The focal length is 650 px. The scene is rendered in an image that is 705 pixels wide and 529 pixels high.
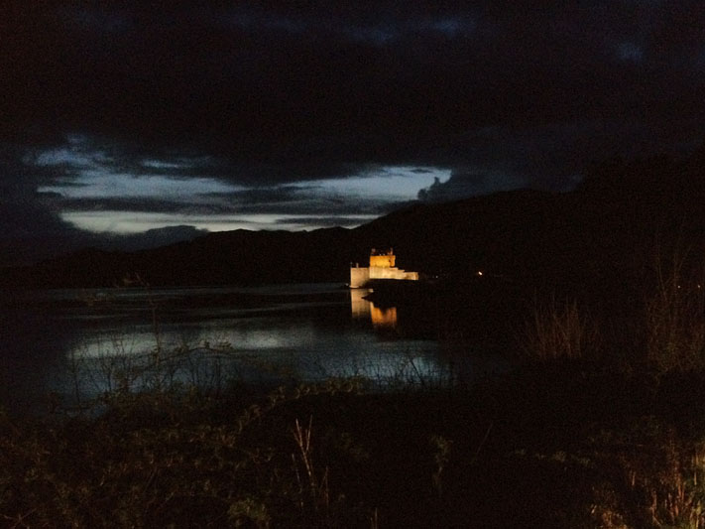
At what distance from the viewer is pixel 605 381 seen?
9.25 m

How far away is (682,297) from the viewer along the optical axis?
10.5 metres

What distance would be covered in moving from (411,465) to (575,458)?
1545 mm

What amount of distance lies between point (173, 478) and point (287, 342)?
98.8 ft

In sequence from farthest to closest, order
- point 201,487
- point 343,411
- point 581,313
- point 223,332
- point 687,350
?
1. point 223,332
2. point 581,313
3. point 687,350
4. point 343,411
5. point 201,487

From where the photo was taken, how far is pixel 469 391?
10449mm

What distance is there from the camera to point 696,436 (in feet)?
21.3

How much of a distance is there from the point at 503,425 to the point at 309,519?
3.55 meters

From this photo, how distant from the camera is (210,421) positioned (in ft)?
20.5

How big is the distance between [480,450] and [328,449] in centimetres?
162

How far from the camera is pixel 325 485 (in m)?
4.92

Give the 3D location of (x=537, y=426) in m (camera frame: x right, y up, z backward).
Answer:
(2.16, -1.89, -7.62)

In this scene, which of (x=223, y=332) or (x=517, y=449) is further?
(x=223, y=332)

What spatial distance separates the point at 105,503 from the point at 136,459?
359 mm

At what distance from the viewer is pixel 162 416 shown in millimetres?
6840

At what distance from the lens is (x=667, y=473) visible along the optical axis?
5.65m

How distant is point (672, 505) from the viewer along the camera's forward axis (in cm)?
481

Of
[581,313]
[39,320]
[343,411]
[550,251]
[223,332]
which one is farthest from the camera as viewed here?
[550,251]

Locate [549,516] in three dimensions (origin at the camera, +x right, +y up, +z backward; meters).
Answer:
(1.46, -1.86, -4.83)

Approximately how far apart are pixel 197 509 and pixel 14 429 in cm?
162

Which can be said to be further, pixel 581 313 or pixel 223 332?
pixel 223 332

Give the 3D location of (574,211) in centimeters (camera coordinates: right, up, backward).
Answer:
(2552, 603, -7515)

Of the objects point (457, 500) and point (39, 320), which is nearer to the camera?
point (457, 500)
